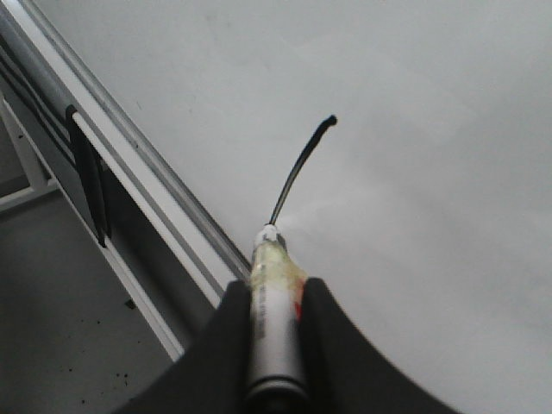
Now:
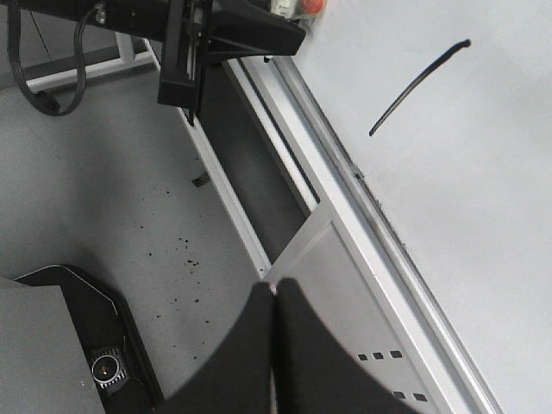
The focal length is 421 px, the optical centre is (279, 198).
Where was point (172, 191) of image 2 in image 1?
[102, 319]
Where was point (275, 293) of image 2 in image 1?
on the gripper
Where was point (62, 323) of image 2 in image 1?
out of view
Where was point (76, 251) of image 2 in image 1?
out of view
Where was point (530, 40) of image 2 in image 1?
[400, 103]
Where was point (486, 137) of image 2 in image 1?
[387, 226]
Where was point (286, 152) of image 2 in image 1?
[195, 264]
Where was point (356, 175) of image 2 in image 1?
hidden
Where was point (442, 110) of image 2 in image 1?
[330, 201]
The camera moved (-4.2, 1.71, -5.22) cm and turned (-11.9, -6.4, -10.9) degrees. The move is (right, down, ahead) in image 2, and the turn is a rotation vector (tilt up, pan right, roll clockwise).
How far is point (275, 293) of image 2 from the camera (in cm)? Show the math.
In image 1: it moves with the camera, so can't triangulate
Estimated depth ≈ 10.4 cm
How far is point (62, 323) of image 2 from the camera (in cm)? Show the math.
In image 1: out of view, so can't triangulate
Estimated depth ≈ 77.7 cm
